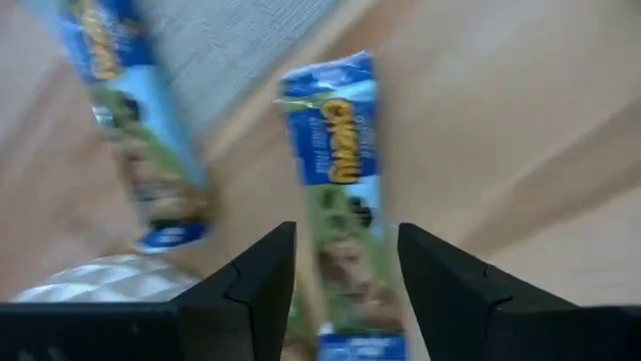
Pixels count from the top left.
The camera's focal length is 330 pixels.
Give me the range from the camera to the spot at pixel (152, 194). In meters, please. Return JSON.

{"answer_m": 0.146}

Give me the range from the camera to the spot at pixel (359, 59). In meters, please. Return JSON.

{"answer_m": 0.129}

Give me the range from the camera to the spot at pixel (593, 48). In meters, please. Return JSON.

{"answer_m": 0.122}

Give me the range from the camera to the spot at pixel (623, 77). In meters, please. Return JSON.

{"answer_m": 0.123}

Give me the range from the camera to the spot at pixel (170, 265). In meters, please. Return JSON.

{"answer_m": 0.170}

